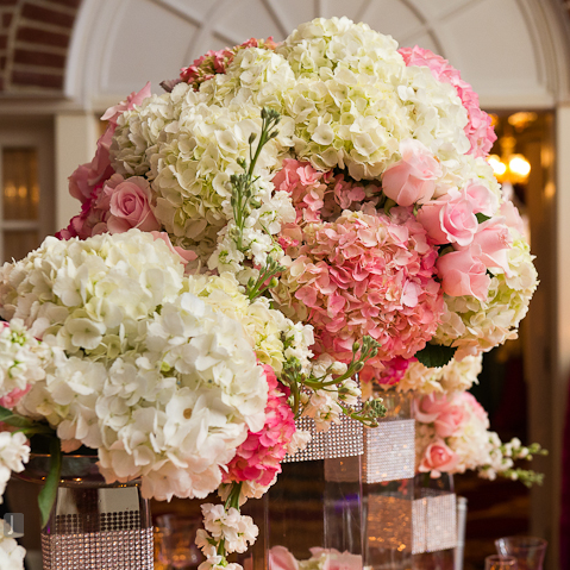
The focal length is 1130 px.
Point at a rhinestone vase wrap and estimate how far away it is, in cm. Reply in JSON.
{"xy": [330, 440], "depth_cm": 135.0}
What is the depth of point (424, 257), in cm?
131.5
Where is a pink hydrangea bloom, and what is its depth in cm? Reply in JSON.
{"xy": [368, 286], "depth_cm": 125.6}
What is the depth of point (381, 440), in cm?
151.5
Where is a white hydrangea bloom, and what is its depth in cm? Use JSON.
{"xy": [91, 289], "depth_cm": 106.9}
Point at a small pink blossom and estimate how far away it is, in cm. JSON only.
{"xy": [265, 440], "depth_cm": 111.8}
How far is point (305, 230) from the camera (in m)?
1.28
